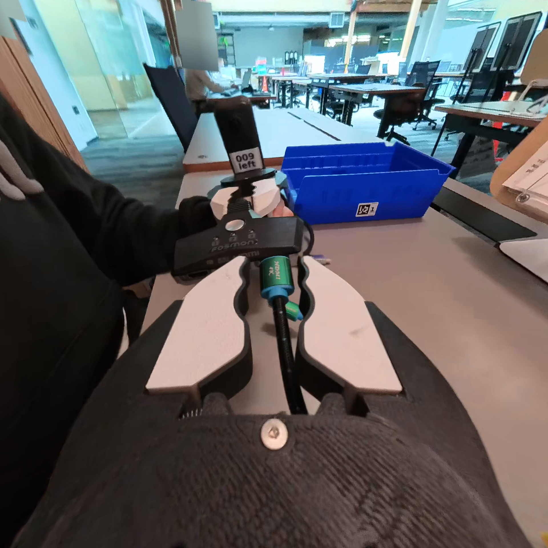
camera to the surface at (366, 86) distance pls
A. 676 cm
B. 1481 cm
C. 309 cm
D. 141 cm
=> C. 309 cm
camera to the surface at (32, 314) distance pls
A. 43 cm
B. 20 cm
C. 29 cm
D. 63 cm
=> B. 20 cm
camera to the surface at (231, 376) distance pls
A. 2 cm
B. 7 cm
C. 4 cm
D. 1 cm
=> B. 7 cm
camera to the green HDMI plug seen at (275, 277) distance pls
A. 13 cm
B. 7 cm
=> A. 13 cm
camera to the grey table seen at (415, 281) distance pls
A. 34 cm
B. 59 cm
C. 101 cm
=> A. 34 cm
